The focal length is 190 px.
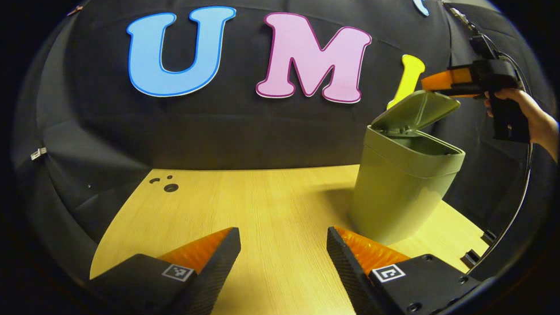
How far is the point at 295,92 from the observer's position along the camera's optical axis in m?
0.500

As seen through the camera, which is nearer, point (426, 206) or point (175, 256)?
point (175, 256)

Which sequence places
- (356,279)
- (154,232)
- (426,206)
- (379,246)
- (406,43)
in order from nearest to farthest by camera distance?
(356,279)
(379,246)
(426,206)
(154,232)
(406,43)

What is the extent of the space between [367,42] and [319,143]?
44.1cm

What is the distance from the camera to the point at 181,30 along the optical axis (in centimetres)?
31.1

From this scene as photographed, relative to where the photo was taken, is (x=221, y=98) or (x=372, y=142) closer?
(x=372, y=142)

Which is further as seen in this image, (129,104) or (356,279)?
(129,104)

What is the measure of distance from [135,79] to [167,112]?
161 mm

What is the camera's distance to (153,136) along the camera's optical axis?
488mm

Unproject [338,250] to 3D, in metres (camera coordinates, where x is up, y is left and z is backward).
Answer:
(-0.078, -0.042, -0.113)

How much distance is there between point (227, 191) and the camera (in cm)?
55.7

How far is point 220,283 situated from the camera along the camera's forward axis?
0.087 meters

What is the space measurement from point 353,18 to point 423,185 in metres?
0.577

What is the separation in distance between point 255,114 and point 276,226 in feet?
1.170

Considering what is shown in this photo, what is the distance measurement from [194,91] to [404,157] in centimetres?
52.5

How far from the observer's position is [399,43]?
44.2cm

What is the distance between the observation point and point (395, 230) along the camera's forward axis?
1.037ft

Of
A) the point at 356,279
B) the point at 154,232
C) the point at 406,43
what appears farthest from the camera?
the point at 406,43

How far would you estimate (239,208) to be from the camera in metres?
0.488

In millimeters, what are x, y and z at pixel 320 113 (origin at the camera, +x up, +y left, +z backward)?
(158, -128, -556)

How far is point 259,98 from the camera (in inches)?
19.34

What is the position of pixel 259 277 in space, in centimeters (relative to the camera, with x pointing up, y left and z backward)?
(-27.2, 4.1, -28.9)

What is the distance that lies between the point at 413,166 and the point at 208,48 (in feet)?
1.769
